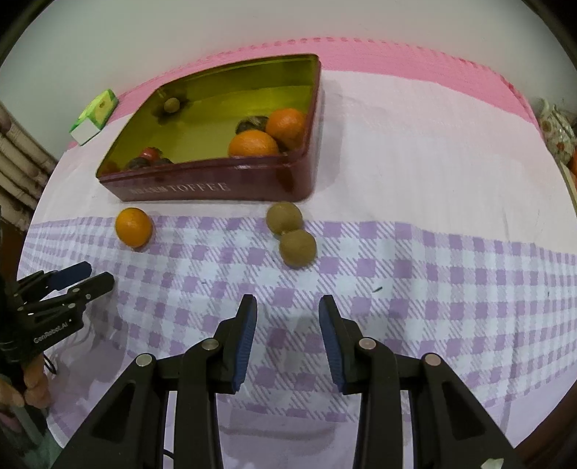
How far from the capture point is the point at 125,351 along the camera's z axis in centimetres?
14.6

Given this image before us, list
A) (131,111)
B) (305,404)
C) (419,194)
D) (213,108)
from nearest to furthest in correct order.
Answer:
(305,404)
(419,194)
(213,108)
(131,111)

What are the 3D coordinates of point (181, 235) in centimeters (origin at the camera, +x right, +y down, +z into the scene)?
(-9.3, 0.1, 18.1)

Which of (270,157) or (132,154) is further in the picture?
(132,154)

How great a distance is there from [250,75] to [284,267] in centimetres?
24.4

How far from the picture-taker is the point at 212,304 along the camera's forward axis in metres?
0.152

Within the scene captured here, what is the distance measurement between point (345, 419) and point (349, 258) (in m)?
0.111

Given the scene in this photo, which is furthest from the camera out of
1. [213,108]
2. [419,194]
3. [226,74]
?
[213,108]

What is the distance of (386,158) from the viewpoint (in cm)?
17.8

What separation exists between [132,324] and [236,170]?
0.530ft

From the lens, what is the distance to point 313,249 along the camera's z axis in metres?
0.142

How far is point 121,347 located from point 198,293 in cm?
10.6

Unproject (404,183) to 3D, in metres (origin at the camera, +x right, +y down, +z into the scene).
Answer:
(0.095, -0.042, 0.166)

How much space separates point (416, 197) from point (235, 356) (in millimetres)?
167

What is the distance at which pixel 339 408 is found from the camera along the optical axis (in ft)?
0.359

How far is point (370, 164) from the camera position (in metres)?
0.178

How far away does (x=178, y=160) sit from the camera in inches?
8.80

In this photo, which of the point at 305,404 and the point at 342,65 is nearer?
the point at 305,404

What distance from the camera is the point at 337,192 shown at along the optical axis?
17.2 cm

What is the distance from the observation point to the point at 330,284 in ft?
0.474

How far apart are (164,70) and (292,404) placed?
2.157ft

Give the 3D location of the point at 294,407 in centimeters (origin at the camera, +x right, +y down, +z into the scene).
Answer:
(0.4, 11.0, 11.3)

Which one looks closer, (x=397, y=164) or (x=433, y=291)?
(x=433, y=291)
